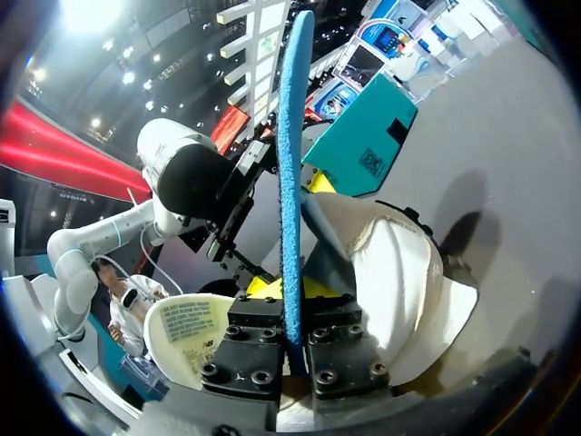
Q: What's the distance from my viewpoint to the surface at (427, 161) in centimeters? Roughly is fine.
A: 23 centimetres.
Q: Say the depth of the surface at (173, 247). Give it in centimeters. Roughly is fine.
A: 231 centimetres.
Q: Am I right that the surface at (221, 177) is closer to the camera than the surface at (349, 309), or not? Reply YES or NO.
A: NO.
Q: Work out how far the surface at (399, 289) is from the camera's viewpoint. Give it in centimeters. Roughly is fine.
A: 6 centimetres.
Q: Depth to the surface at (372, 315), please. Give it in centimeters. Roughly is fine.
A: 7 centimetres.
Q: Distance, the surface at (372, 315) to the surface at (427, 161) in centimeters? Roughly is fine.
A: 26 centimetres.
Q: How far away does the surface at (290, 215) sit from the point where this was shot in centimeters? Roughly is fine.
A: 7 centimetres.
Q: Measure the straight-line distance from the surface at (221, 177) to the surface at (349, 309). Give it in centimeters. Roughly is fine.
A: 16 centimetres.
